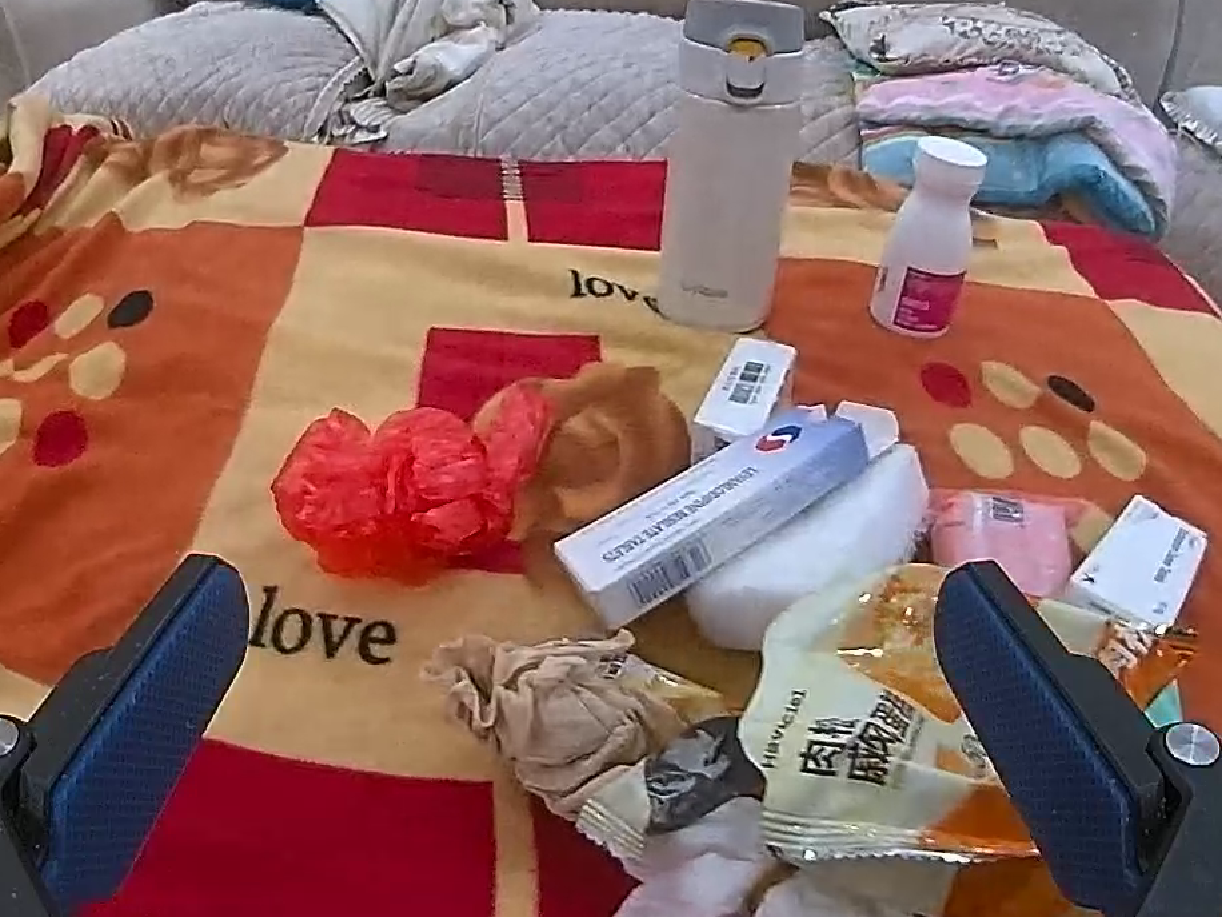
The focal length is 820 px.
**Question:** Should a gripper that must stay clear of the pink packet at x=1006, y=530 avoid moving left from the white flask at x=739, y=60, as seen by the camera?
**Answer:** No.

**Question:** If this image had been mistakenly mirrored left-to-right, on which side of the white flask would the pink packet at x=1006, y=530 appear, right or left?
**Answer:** Left.

